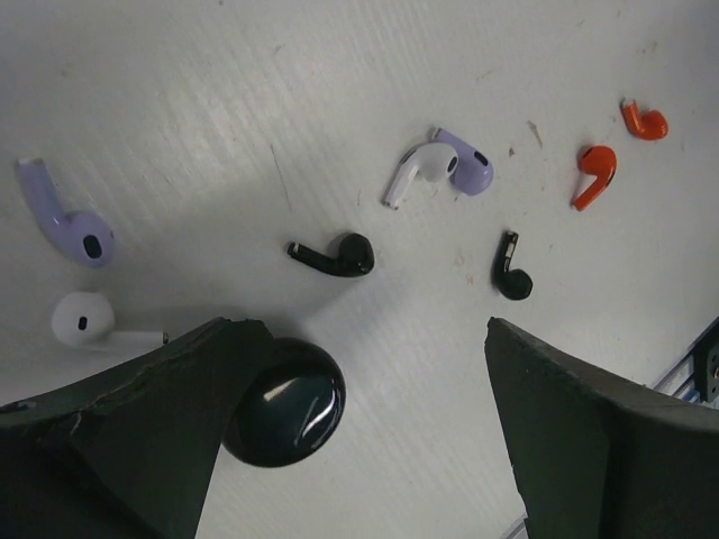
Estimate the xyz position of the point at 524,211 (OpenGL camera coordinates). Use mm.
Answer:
(79, 30, -211)

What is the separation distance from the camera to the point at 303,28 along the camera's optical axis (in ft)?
0.46

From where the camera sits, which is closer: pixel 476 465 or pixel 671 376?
pixel 476 465

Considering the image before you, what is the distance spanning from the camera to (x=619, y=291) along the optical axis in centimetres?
27.1

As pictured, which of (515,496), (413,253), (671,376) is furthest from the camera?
(671,376)

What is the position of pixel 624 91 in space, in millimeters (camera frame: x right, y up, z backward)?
(134, 92, -221)

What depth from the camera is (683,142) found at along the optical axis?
259 mm

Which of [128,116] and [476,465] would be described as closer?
[128,116]

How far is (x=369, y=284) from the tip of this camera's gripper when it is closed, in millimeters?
34

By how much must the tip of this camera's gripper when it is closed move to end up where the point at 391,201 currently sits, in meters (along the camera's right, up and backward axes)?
(0.012, 0.046, -0.019)

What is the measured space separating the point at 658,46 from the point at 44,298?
0.29 m

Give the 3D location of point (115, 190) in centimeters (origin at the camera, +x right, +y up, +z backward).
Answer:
(-7.2, 2.4, -12.8)

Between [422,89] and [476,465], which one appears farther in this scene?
[476,465]

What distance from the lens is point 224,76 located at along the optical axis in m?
0.13

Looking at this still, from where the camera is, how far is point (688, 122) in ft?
0.84

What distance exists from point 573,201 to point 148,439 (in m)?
0.22

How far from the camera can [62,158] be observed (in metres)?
0.12

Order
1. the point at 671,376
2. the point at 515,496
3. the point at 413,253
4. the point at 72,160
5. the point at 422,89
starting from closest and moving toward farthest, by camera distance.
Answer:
the point at 72,160
the point at 422,89
the point at 413,253
the point at 515,496
the point at 671,376

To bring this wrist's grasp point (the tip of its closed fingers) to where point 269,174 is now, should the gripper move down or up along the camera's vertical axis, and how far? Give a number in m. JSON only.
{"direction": "up", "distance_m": 0.051}

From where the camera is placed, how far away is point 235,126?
0.14 metres

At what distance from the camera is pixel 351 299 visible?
7.01 inches

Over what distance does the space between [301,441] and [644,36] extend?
0.812 feet

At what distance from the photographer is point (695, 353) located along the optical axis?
13.84 inches

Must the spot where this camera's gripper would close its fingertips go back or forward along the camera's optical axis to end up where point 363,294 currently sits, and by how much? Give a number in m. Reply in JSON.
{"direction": "forward", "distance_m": 0.031}

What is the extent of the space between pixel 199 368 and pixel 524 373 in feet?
0.28

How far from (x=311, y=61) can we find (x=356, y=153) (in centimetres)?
3.4
